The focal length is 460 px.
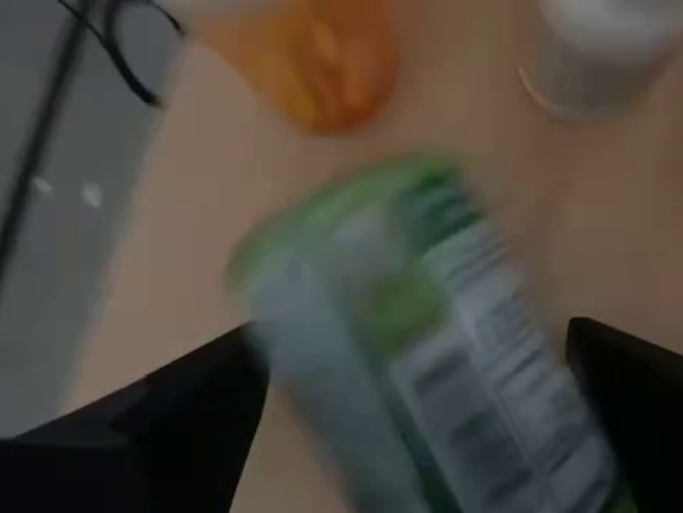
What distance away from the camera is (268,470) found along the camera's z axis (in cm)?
11.8

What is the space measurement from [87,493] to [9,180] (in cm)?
164.1

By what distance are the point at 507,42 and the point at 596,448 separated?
3.87 inches

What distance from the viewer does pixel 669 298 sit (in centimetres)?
10.0

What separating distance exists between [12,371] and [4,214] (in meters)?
0.44

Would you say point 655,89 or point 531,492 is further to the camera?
point 655,89

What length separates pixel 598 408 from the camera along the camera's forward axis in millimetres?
90

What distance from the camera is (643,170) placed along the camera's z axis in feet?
0.34

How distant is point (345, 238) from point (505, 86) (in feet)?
0.21

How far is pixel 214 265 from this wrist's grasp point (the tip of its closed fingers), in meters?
0.06

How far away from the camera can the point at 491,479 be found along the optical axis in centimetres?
8.0

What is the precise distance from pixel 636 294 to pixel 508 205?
3.6cm

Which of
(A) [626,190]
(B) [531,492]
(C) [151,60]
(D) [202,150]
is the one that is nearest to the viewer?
(B) [531,492]

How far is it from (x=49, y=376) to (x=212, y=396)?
145.2 cm

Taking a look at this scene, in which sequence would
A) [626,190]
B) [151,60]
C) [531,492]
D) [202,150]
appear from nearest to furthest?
[531,492] < [626,190] < [202,150] < [151,60]

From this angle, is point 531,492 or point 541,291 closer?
point 531,492

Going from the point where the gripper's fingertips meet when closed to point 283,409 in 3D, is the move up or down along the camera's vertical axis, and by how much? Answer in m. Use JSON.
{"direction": "down", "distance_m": 0.019}

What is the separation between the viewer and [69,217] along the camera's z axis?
1327 mm

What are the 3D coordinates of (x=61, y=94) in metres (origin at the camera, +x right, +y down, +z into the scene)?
(-0.796, -0.462, 1.381)

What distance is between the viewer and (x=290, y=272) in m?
0.09

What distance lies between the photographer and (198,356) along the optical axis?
0.09m

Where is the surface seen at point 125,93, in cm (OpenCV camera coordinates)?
(-59.6, -45.3, 133.0)

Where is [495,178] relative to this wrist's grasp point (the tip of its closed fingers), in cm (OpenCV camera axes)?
(2.0, -4.0, 0.5)

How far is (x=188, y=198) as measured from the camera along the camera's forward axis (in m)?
0.13

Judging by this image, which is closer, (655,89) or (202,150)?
(655,89)

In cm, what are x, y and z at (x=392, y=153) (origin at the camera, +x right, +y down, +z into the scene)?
(1.3, -2.7, 12.0)

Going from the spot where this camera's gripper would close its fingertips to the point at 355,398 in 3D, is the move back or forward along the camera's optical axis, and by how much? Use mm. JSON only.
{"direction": "back", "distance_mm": 23}
